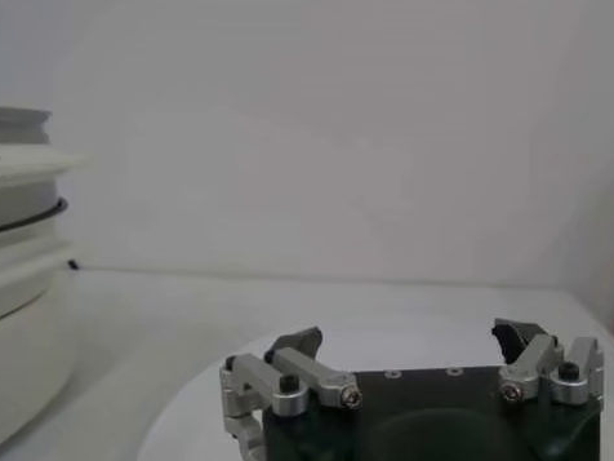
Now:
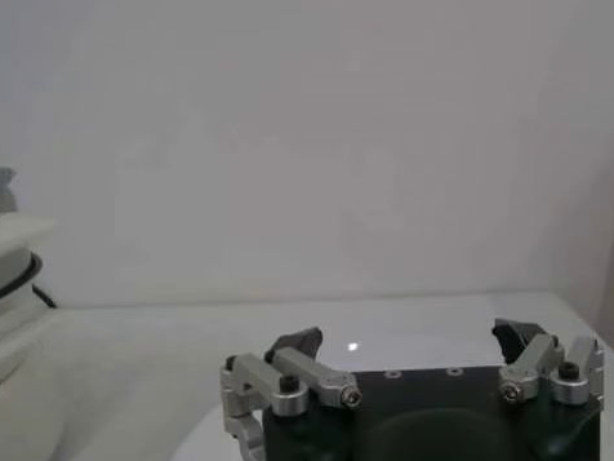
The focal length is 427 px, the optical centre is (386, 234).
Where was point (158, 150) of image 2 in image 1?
[185, 118]
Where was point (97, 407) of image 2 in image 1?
[106, 355]
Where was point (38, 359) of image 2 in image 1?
[55, 295]
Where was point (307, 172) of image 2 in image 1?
[328, 150]
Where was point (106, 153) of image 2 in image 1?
[135, 117]
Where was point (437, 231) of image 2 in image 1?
[453, 219]
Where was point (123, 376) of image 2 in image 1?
[133, 331]
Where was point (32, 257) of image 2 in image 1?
[59, 199]
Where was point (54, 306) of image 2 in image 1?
[76, 267]
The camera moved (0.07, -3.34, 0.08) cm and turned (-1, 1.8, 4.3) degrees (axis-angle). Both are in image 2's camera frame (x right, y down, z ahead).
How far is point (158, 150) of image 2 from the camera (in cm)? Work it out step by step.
Match in image 1: (185, 118)
Lens distortion: small
Without the rotation = (185, 118) rotated by (1, -1.8, -4.3) degrees = (159, 124)
Parallax in y = 124 − 150 = -26 px
Pixels from centre = 124 − 234 = -110 px
Depth = (focal length × move down − pixels from centre × move ahead) / parallax = (427 × (-3.34) − (-110) × 0.08) / (-26) = (-1426.18 − (-8.8)) / (-26) = -1417.38 / (-26) = 54.5 cm
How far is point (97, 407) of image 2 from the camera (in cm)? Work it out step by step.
Match in image 1: (106, 355)
Lens distortion: small
Without the rotation = (106, 355) rotated by (1, -1.8, -4.3) degrees = (98, 371)
Parallax in y = 371 − 407 = -36 px
Pixels from centre = 371 − 234 = 137 px
Depth = (focal length × move down − pixels from centre × move ahead) / parallax = (427 × (-3.34) − 137 × 0.08) / (-36) = (-1426.18 − 10.96) / (-36) = -1437.14 / (-36) = 39.9 cm
